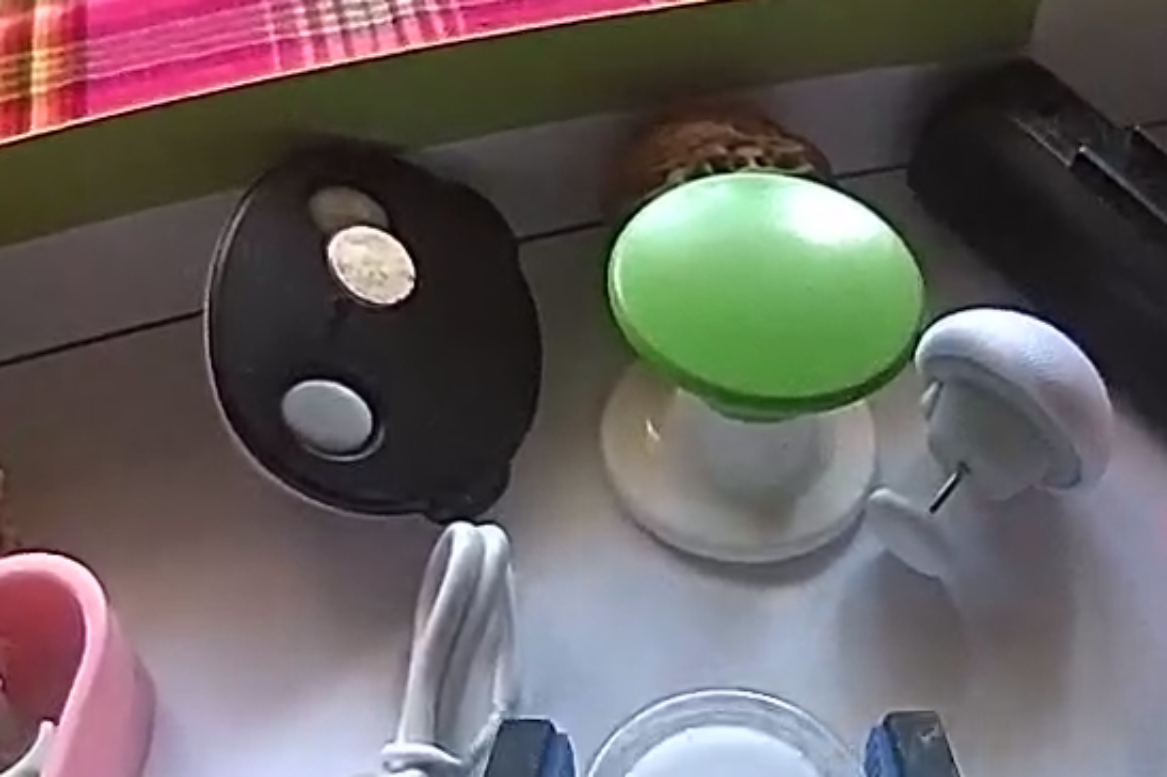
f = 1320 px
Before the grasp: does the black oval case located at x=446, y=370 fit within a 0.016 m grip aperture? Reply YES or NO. NO
